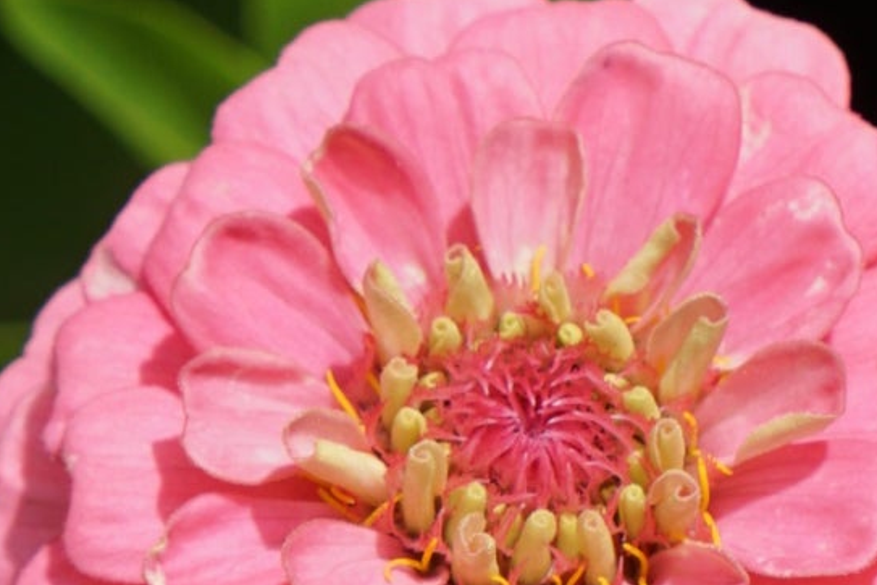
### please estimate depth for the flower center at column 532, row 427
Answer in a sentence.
Relative to the camera, the flower center at column 532, row 427 sits at a depth of 245 mm.

